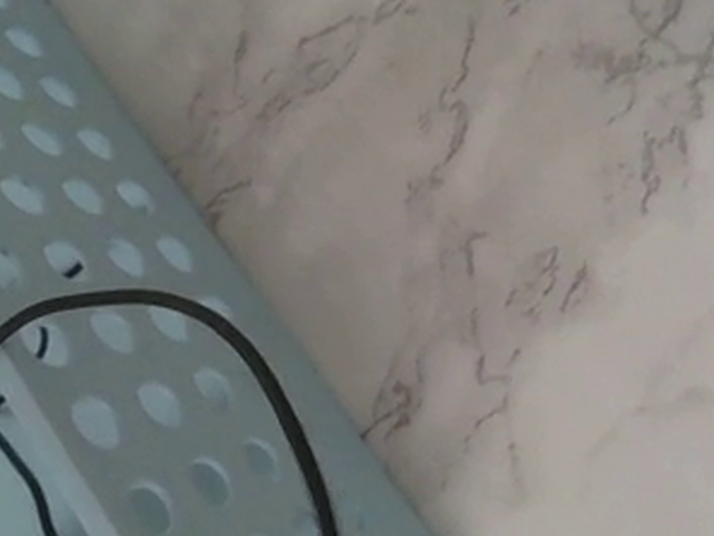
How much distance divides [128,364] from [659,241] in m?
0.090

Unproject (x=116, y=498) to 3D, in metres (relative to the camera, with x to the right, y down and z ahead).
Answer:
(-0.032, 0.031, 0.122)

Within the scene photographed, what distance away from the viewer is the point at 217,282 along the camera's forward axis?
0.617 feet

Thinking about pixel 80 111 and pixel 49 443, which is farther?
pixel 80 111

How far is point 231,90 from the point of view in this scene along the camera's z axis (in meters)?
0.202

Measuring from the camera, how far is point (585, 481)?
0.174 metres

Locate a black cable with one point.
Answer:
[294, 433]

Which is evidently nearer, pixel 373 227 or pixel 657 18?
pixel 657 18

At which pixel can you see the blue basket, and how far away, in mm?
(25, 222), 150 mm

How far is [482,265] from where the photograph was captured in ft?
0.589

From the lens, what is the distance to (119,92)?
21.5cm

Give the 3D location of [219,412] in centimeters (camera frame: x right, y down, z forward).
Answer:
(-2.3, 2.4, 15.7)

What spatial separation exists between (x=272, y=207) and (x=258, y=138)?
0.049 ft

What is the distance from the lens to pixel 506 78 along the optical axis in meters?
0.175

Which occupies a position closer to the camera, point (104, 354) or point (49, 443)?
point (49, 443)

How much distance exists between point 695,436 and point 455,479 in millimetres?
45

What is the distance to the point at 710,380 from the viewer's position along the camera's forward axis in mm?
163

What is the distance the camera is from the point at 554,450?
0.176 meters

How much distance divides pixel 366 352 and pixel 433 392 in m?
0.016
